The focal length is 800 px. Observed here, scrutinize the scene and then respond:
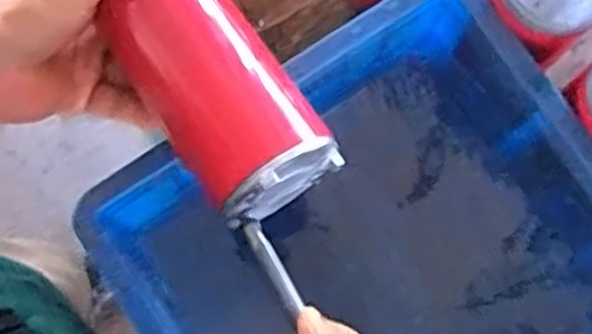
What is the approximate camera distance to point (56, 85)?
18.20 inches

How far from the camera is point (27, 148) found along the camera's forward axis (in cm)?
136.9

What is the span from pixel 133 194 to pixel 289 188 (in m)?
0.108

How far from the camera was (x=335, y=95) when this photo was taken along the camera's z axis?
598 millimetres

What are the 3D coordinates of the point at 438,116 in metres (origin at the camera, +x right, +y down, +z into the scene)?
(0.107, -0.038, 0.596)

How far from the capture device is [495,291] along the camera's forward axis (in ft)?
2.007

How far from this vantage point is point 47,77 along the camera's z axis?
1.488ft

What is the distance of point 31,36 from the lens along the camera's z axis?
1.400 ft

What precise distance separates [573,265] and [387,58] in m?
0.202

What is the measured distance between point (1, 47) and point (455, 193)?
0.349 metres

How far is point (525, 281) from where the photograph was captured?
60.2 cm

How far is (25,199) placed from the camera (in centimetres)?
137.1

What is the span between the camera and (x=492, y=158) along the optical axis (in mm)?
593

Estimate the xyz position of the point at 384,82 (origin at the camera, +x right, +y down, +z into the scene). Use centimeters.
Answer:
(6.6, -6.4, 59.7)

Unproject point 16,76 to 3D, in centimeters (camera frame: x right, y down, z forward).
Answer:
(-15.2, -4.9, 43.2)
